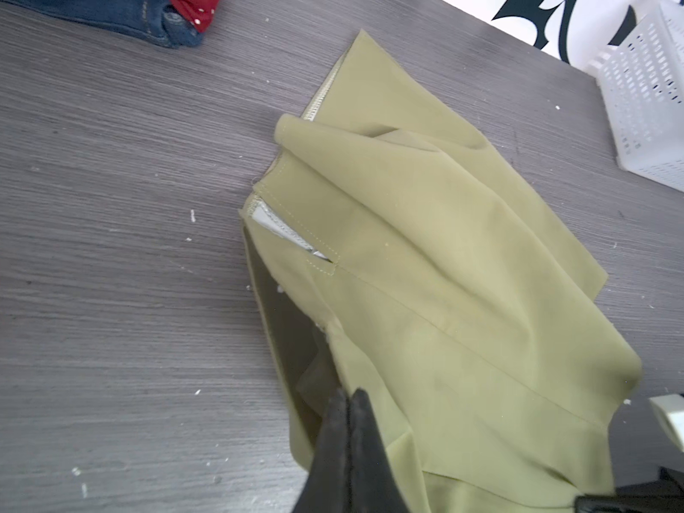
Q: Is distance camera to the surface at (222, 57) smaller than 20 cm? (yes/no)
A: no
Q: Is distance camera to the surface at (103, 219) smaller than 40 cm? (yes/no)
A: yes
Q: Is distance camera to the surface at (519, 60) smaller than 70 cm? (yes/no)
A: yes
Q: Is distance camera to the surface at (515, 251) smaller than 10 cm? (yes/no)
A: no
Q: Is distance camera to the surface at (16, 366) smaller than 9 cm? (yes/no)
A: no
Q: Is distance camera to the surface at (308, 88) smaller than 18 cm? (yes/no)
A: no
